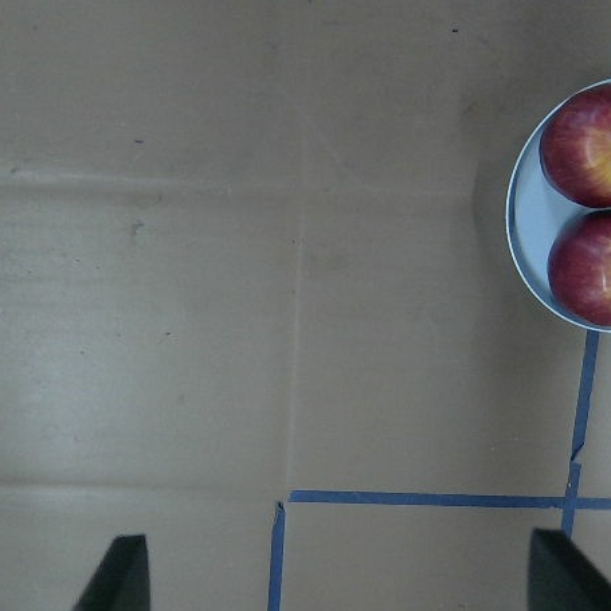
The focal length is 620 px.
Right or left: which way would the plate at 537,208 need to move to be horizontally centred in the frame?
left
Advancing 16 centimeters: do the gripper fingertips stop short of the plate at 537,208?
Yes
Is the end effector positioned to the right of the apple at 606,144?
No
